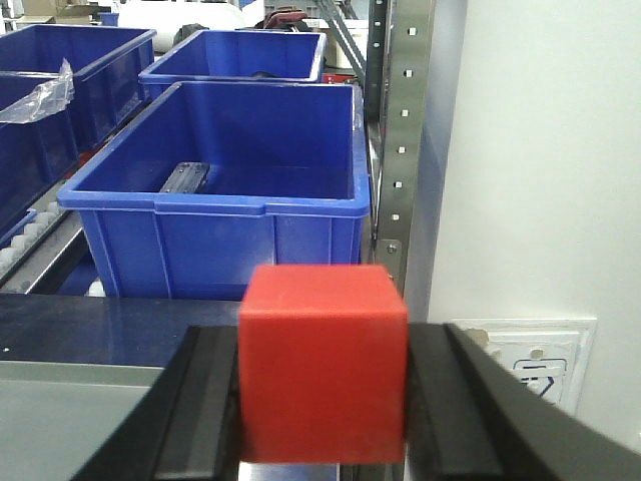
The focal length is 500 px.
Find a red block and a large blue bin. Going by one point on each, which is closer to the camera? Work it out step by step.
Red block: at (324, 340), depth ≈ 9.1 cm
Large blue bin: at (245, 55), depth ≈ 129.0 cm
Depths: 9.1 < 129.0
Closer to the camera: red block
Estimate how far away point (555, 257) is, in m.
0.769
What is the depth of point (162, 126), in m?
0.809
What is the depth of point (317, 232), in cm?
55.2
